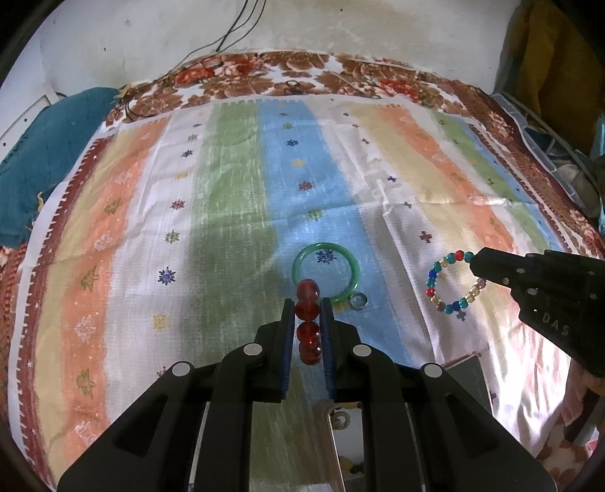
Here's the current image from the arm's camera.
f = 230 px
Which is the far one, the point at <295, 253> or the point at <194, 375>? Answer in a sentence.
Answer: Between the point at <295, 253> and the point at <194, 375>, the one lying at greater depth is the point at <295, 253>.
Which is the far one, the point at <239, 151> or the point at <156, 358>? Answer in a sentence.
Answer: Between the point at <239, 151> and the point at <156, 358>, the one lying at greater depth is the point at <239, 151>.
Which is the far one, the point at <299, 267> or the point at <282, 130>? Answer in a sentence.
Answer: Between the point at <299, 267> and the point at <282, 130>, the one lying at greater depth is the point at <282, 130>.
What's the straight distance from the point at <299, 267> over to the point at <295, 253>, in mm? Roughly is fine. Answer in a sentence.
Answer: The Euclidean distance from the point at <299, 267> to the point at <295, 253> measures 19mm.
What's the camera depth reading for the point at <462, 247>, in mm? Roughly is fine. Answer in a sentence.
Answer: From the viewpoint of this photo, the point at <462, 247> is 286mm away.
